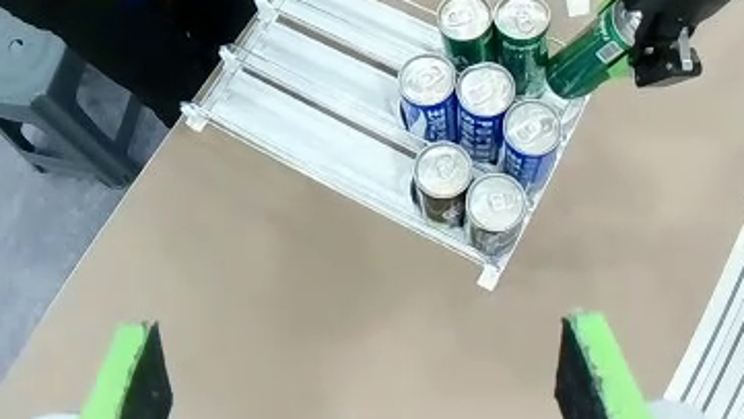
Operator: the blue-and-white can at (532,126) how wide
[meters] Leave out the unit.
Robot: 0.048
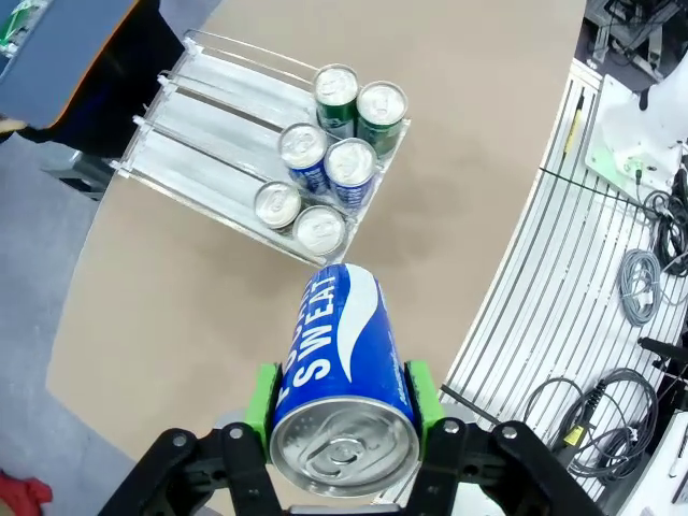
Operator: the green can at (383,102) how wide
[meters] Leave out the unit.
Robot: 0.045
